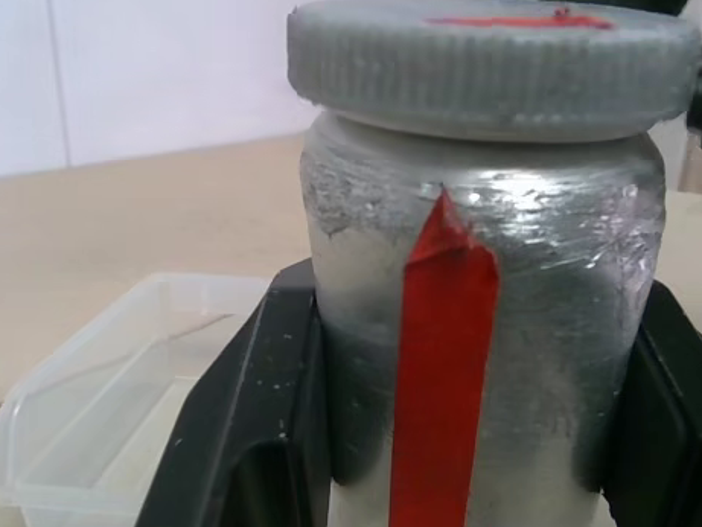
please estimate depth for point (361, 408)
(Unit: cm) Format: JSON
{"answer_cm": 7.2}
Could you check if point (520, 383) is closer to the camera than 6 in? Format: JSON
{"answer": true}
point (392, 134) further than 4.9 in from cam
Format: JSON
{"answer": false}
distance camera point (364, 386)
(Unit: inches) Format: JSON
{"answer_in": 2.8}
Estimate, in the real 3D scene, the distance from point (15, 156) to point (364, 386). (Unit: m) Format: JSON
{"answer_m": 0.572}
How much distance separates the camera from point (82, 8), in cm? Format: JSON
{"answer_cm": 55.3}
